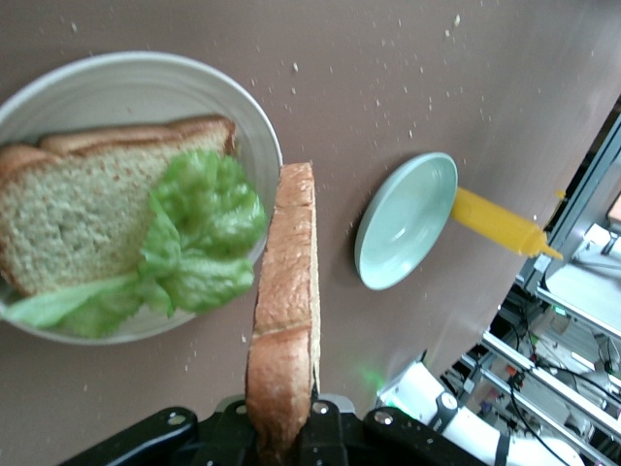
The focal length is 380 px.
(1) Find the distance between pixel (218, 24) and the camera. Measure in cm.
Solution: 24.1
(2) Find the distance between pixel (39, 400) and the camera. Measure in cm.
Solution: 28.3
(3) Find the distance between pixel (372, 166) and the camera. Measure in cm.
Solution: 43.1
